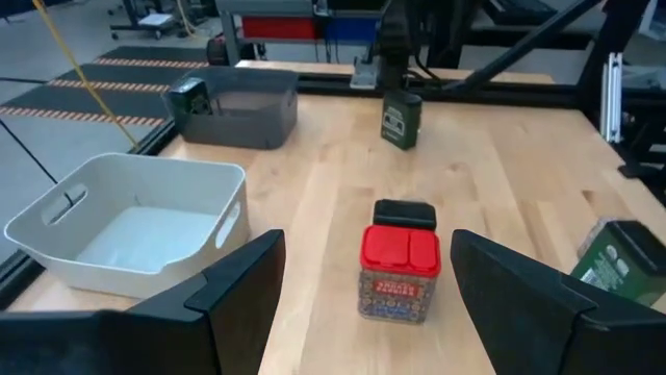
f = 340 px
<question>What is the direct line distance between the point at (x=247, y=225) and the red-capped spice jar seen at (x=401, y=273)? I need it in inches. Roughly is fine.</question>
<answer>8 in</answer>
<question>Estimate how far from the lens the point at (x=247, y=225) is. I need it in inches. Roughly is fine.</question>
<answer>15 in</answer>
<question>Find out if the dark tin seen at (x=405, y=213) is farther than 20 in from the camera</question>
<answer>No</answer>
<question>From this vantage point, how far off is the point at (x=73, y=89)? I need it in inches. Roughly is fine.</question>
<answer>113 in</answer>
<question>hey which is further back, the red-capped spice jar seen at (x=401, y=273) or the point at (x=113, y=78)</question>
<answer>The point at (x=113, y=78)</answer>
